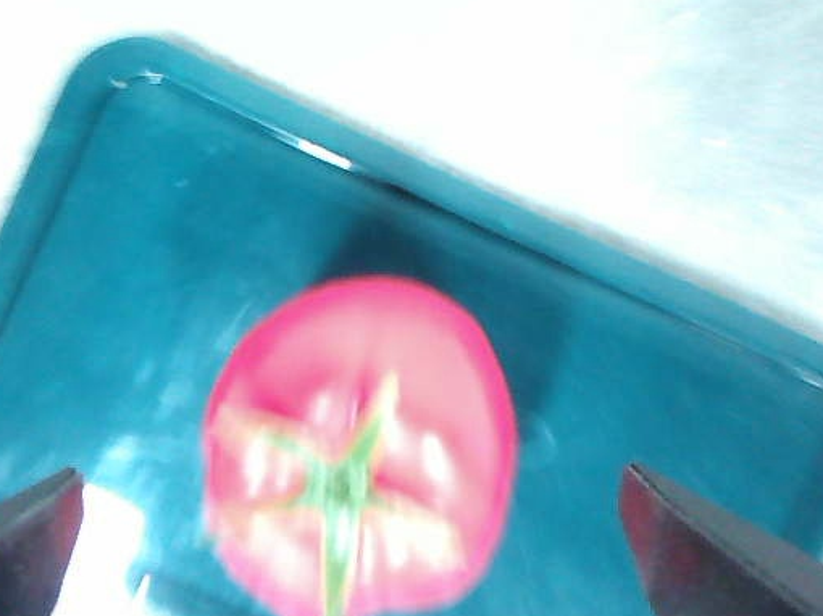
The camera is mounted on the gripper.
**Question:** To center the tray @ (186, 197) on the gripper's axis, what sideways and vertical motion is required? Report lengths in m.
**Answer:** 0.050 metres left, then 0.027 metres up.

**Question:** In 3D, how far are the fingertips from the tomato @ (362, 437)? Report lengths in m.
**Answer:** 0.025 metres.

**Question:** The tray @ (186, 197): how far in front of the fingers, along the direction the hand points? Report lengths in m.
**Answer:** 0.110 metres.

